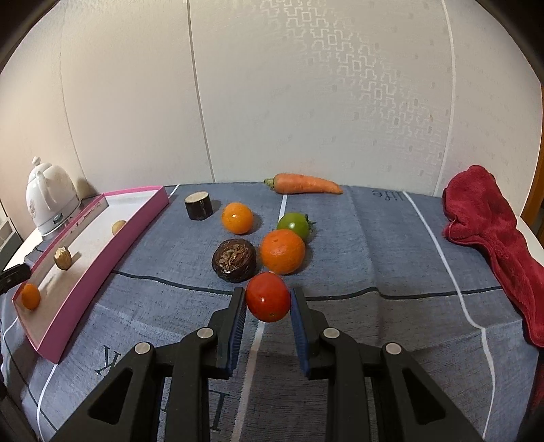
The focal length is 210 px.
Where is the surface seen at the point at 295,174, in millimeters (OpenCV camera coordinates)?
(39, -87, 282)

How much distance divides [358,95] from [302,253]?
0.23 meters

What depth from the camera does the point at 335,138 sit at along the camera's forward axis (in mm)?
263

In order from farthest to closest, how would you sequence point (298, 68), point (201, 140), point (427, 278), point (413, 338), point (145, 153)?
point (145, 153) > point (201, 140) > point (298, 68) > point (427, 278) > point (413, 338)

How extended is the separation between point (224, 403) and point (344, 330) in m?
0.10

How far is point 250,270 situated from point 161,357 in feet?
0.39

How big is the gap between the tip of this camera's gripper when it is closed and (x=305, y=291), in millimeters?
51

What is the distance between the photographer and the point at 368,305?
0.465ft

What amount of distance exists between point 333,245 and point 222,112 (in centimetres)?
24.2

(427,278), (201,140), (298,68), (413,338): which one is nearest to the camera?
(413,338)

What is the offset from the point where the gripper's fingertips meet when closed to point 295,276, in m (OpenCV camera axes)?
(0.023, -0.002, 0.053)

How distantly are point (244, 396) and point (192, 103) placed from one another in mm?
358

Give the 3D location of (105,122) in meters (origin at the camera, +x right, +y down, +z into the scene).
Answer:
(-0.332, -0.234, 0.280)

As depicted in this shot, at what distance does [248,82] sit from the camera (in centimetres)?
23.0

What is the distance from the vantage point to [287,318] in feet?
0.50

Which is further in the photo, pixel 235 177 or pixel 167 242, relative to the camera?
pixel 235 177

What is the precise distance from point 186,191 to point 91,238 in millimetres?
191

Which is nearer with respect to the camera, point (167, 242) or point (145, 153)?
point (167, 242)

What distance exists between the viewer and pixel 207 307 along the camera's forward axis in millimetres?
163

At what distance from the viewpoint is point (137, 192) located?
312 millimetres

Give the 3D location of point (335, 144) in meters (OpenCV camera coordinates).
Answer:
(0.098, -0.134, 0.270)

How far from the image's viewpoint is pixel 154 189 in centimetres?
30.2

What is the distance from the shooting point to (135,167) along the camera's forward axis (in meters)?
0.34

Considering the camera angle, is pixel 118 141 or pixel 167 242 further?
pixel 118 141

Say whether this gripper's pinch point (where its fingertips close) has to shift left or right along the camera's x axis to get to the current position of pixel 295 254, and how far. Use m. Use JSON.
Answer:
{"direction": "right", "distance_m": 0.022}

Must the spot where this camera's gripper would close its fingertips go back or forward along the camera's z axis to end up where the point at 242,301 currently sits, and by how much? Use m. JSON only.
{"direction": "back", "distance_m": 0.024}

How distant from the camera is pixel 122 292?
0.17 m
